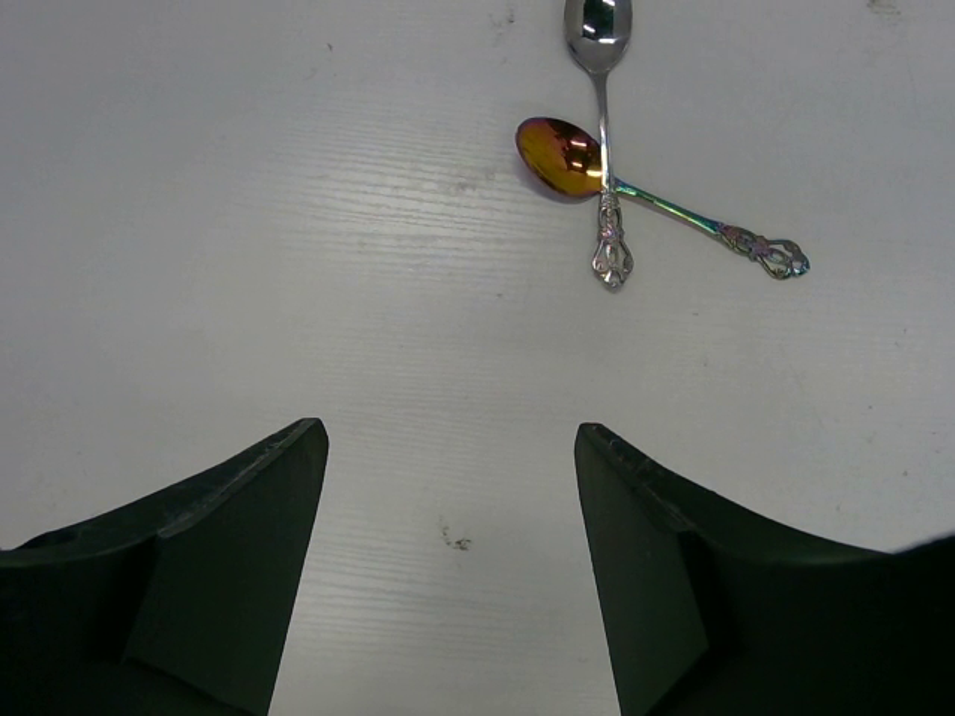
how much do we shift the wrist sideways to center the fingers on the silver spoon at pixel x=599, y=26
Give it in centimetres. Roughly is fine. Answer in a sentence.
It's 7 centimetres right.

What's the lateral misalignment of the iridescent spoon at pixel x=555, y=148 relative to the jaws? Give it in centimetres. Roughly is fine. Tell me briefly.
From here, 5 centimetres right.

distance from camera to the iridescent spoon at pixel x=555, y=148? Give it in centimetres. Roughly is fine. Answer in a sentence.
I'd say 28 centimetres.

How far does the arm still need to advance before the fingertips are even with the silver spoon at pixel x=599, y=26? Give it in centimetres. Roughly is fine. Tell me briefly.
Close to 23 centimetres.

